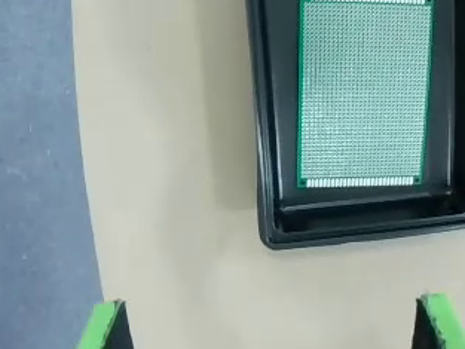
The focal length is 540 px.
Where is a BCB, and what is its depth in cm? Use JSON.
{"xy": [366, 86], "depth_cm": 31.3}
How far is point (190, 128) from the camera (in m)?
0.316
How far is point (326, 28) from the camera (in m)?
0.302
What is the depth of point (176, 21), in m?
0.297
